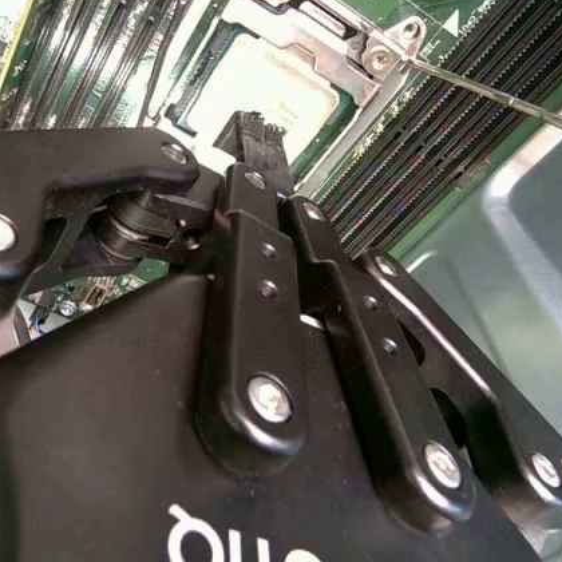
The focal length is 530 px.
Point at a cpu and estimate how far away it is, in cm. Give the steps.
Position in the image: (272, 79)
Endpoints: (213, 72), (313, 137)
Span in the image = sqrt((313 - 213)^2 + (137 - 72)^2) = 119 px
Real span: about 4.3 cm
Distance = focal length * real span / span in the image = 530 * 4.3 / 119 = 19.2 cm
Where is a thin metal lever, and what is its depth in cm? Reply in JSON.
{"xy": [494, 95], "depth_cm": 13.7}
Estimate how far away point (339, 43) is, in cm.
17.4
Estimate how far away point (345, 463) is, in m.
0.07
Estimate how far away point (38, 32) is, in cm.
17.4
